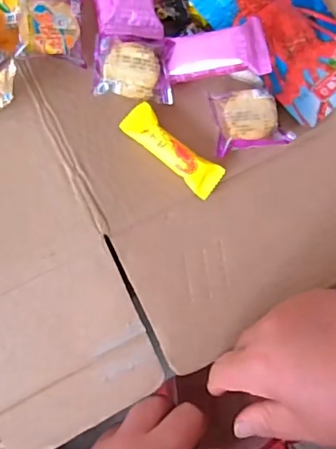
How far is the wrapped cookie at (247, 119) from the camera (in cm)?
36.6
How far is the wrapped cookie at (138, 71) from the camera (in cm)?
36.6
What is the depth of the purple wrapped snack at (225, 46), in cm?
36.5
